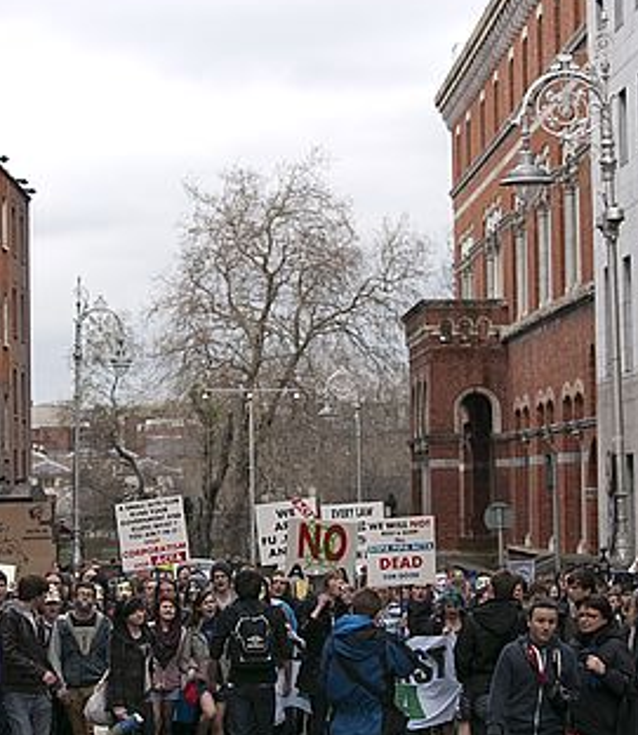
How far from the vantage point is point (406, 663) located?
15238mm

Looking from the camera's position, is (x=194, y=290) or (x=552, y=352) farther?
(x=194, y=290)

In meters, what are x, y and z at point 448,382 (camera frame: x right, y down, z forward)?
(3.80, 0.45, 74.50)

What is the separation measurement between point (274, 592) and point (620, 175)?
26.7 m

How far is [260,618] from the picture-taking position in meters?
19.3

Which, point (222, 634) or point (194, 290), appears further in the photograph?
point (194, 290)

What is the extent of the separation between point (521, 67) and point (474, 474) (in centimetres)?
1445

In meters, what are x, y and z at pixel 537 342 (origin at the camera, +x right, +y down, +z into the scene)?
(5.71, -0.65, 66.16)

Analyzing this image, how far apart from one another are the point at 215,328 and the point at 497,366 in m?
10.4

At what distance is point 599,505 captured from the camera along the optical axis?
54.4 metres

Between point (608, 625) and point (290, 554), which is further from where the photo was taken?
point (290, 554)

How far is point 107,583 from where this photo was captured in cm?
3041

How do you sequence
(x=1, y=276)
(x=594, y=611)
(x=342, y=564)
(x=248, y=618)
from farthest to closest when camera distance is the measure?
1. (x=1, y=276)
2. (x=342, y=564)
3. (x=248, y=618)
4. (x=594, y=611)

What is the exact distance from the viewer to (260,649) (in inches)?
746

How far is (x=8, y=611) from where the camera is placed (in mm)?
19470

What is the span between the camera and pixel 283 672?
2330 cm

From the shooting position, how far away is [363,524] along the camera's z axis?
94.4 ft

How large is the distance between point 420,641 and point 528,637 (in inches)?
292

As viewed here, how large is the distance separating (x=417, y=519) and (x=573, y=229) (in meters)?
31.5

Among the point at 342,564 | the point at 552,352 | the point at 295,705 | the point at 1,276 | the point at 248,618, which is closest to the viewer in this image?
the point at 248,618

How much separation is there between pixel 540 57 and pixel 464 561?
15.2 meters

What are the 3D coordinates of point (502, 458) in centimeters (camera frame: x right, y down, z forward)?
(529, 261, 7307)

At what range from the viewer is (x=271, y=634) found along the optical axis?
19798 millimetres
